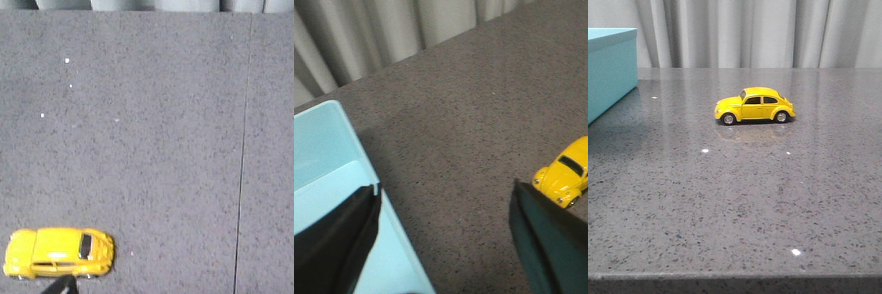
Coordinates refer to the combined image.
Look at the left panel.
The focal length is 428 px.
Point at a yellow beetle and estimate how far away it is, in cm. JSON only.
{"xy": [59, 253], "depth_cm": 40.2}
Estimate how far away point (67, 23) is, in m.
0.617
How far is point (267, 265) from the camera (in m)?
0.417
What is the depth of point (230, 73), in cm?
54.7
